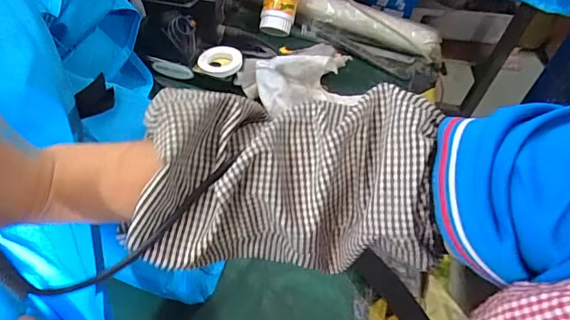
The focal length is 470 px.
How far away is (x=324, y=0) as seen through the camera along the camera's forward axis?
75.2 cm

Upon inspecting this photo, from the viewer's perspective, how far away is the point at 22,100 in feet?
0.95

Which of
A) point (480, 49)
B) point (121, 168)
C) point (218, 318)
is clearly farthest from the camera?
point (480, 49)

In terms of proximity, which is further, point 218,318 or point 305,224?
point 218,318

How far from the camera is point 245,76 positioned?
2.054 ft

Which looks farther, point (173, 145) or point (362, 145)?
point (362, 145)

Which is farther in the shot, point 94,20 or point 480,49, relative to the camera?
point 480,49

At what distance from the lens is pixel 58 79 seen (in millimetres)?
334

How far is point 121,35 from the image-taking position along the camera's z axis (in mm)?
598

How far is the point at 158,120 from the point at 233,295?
0.797ft

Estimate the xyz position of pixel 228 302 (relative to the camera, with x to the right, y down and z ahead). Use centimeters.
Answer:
(-5.6, 13.3, 45.4)

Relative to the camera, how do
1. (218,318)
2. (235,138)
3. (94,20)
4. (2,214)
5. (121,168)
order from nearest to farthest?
(2,214), (121,168), (235,138), (218,318), (94,20)

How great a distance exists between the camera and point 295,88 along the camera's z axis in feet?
2.02

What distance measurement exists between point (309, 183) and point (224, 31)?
17.34 inches

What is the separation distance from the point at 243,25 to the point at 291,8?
0.392 ft

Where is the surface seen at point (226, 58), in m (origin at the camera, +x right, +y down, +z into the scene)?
(-0.083, -0.144, 0.649)

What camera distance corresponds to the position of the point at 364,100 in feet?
0.99

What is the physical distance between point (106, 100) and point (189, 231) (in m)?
0.13

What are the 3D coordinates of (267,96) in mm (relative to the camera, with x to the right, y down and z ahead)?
(-24, -83, 607)

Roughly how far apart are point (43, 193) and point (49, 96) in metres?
0.10

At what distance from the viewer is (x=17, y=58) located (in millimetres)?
300

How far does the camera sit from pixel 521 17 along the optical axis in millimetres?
1076

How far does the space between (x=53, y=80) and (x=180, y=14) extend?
32.2 cm
